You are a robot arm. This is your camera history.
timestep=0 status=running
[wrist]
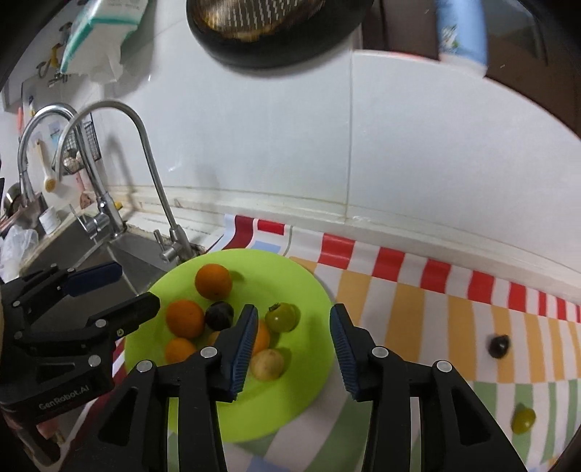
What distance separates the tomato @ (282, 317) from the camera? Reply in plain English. Roughly 19.2 cm.
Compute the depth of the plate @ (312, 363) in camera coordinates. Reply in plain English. The camera is 16.7 cm from the plate @ (312, 363).
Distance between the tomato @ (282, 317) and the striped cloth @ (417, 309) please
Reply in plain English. My estimate is 14.8 cm.
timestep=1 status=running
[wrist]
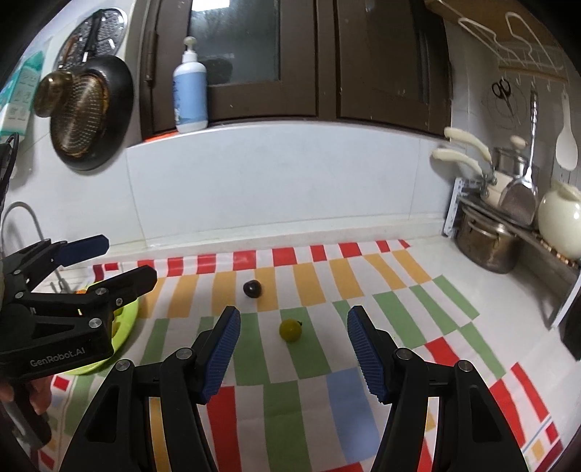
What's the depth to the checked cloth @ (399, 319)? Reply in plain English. Estimated at 28.7 cm.
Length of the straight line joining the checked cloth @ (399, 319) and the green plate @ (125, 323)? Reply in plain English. Looks like 40.4 cm.
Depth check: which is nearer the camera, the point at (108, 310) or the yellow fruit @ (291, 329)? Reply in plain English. The point at (108, 310), I think.
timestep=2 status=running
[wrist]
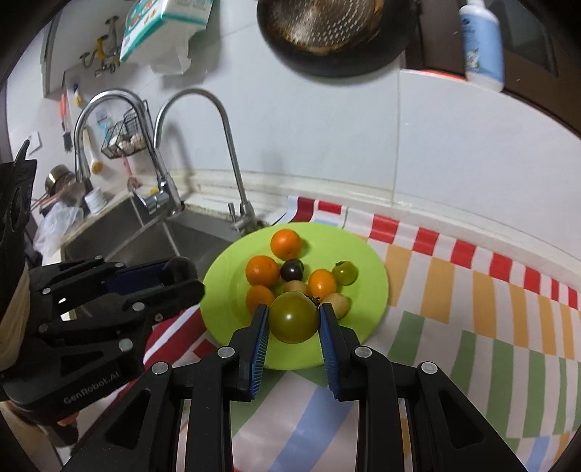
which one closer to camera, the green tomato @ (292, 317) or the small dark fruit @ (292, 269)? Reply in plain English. I'd say the green tomato.
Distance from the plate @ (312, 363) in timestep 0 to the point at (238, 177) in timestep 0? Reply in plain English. Best guess: 26.1 cm.
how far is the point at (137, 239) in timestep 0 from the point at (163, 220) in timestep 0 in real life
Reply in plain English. ~7.4 cm
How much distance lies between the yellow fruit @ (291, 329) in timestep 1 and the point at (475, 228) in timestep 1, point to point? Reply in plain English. Looks like 45.0 cm.
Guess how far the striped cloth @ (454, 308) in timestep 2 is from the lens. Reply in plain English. About 21.1 cm from the camera.
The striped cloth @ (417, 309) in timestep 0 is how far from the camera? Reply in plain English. Depth: 21.5 cm.
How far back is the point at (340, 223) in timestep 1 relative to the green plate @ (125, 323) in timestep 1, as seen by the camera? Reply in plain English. Around 19.9 cm deeper.
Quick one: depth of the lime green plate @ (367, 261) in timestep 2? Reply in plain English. That's 26.5 cm.
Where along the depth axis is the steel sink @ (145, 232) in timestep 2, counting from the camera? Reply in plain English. The camera is 47.3 cm from the steel sink @ (145, 232) in timestep 2.
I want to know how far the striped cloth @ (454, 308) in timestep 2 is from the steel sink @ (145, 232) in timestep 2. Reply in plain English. Looks like 63.3 cm.
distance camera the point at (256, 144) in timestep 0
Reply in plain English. Somewhere near 26.3 cm.
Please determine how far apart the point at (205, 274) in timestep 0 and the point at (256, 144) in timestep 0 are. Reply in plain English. It's about 17.3 cm.
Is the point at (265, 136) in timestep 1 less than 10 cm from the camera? no
